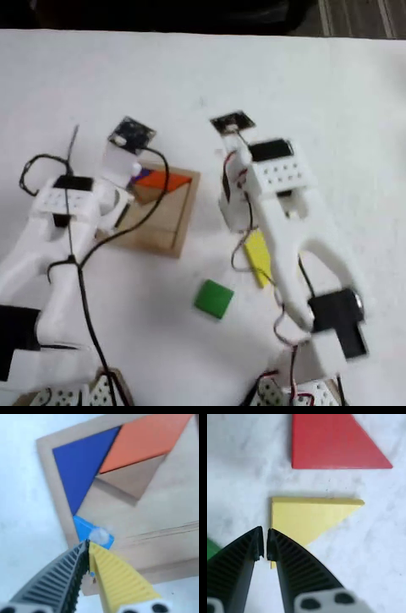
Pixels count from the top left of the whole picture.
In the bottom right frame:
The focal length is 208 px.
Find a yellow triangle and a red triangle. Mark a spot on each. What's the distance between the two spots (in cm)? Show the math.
Yellow triangle: at (308, 521), depth ~ 15.6 cm
Red triangle: at (329, 440), depth ~ 13.0 cm
Offset across the image ~ 5.3 cm
Depth offset = 15.6 - 13.0 = 2.6 cm
Distance = sqrt(offset across the image**2 + depth offset**2) = sqrt(5.3**2 + 2.6**2) = 5.9 cm
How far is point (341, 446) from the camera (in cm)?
13.1
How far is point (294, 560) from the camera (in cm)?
10.3
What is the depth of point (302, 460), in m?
0.135
